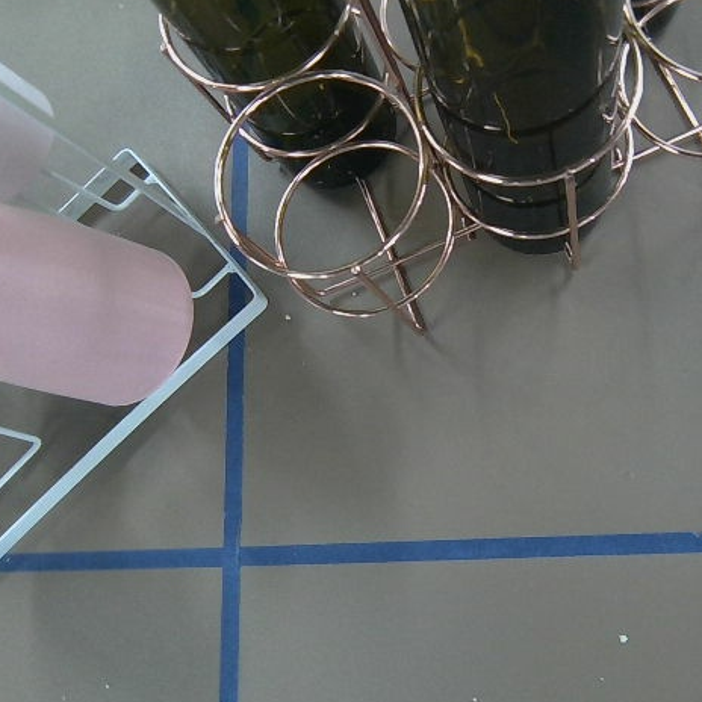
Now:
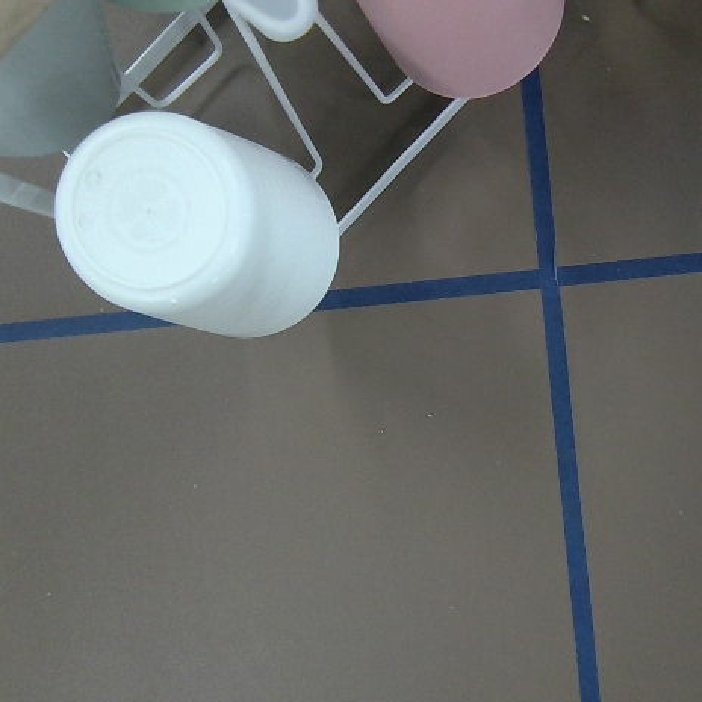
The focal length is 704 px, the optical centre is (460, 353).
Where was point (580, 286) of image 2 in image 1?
[258, 567]
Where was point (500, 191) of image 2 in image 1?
[198, 470]
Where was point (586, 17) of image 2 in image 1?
[287, 316]
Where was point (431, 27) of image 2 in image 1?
[0, 374]
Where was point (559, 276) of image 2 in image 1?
[240, 555]
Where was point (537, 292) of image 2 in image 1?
[220, 570]
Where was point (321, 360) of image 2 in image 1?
[24, 619]
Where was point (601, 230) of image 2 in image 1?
[283, 513]
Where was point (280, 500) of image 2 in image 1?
out of view
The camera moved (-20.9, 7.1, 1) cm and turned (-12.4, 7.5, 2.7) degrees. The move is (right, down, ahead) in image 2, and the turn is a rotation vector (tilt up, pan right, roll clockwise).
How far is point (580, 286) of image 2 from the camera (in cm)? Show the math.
In image 1: (258, 567)
Lens distortion: small
Without the rotation = (258, 567) rotated by (12.4, -7.5, -2.7) degrees = (172, 426)
Parallax in x = 172 - 580 = -408 px
Pixels from centre = 172 - 460 = -288 px
Depth = (focal length * move right - pixels from centre * move ahead) / parallax = (704 * (-20.9) - (-288) * 1) / (-408) = (-14713.6 - (-288)) / (-408) = -14425.6 / (-408) = 35.4 cm
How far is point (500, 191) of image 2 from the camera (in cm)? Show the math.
In image 1: (198, 470)
Lens distortion: small
Without the rotation = (198, 470) rotated by (12.4, -7.5, -2.7) degrees = (94, 334)
Parallax in x = 94 - 500 = -406 px
Pixels from centre = 94 - 460 = -366 px
Depth = (focal length * move right - pixels from centre * move ahead) / parallax = (704 * (-20.9) - (-366) * 1) / (-406) = (-14713.6 - (-366)) / (-406) = -14347.6 / (-406) = 35.3 cm
